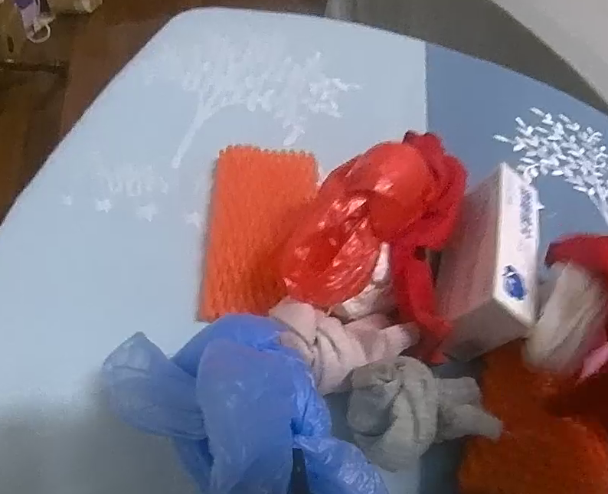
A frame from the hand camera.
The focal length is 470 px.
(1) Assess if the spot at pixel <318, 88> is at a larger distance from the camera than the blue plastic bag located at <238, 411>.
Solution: Yes.
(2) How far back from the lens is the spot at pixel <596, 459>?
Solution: Approx. 18.8 centimeters.
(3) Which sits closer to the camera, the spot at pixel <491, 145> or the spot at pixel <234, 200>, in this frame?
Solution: The spot at pixel <234, 200>.
